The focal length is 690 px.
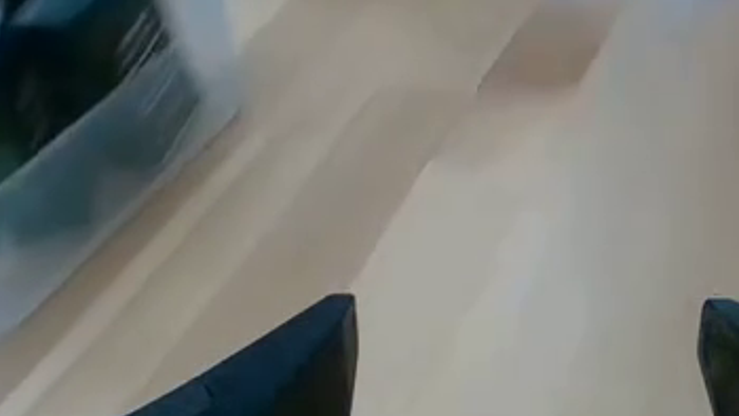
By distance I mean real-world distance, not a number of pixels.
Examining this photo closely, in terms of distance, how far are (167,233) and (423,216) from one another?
0.369ft

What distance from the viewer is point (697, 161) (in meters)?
0.285

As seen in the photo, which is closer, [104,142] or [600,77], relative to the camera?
[104,142]

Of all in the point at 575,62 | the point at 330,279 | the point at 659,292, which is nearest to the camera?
the point at 659,292

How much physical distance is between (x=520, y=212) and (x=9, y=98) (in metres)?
0.202

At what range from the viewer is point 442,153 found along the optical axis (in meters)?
0.315

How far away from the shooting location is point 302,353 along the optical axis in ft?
0.274

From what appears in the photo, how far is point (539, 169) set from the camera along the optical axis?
0.298 meters

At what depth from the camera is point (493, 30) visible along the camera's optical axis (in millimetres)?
373

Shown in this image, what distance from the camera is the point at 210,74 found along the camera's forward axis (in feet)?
1.122

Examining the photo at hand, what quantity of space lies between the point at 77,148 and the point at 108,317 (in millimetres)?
68

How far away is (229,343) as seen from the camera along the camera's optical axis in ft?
0.876

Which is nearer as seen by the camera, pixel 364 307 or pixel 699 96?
pixel 364 307

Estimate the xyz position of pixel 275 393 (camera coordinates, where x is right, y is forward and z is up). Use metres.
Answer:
(-0.010, 0.074, -0.020)

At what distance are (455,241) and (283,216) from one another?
0.077 meters

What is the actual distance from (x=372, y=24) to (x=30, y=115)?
0.616ft

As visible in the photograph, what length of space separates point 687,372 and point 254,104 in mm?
244

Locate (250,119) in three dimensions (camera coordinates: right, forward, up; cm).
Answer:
(-5.9, 35.5, 4.5)

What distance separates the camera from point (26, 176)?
0.269m

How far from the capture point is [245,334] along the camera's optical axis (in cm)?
26.8

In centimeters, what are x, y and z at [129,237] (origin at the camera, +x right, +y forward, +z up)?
(-10.4, 31.3, -1.3)

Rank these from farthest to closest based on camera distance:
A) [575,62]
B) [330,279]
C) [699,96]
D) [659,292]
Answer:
1. [575,62]
2. [699,96]
3. [330,279]
4. [659,292]
